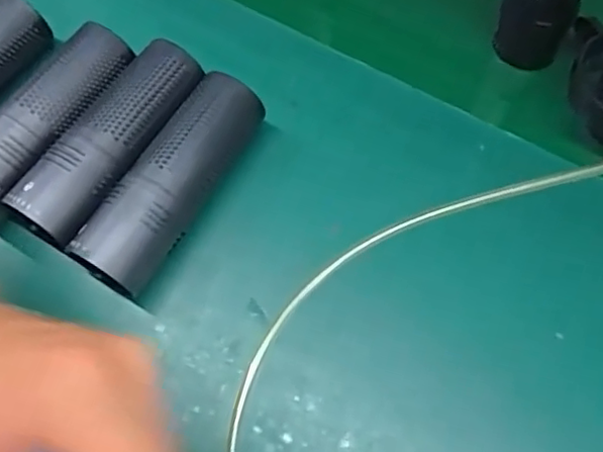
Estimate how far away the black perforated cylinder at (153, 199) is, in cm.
44.4
